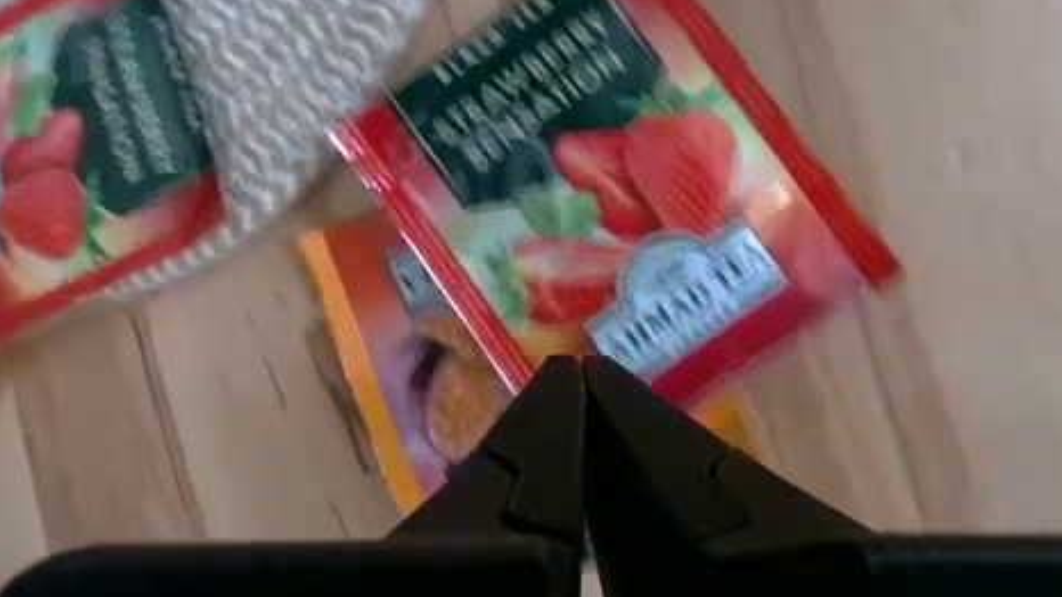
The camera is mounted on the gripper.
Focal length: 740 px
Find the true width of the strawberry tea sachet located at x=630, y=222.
6.5 cm

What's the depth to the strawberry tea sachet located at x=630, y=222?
12.6 cm

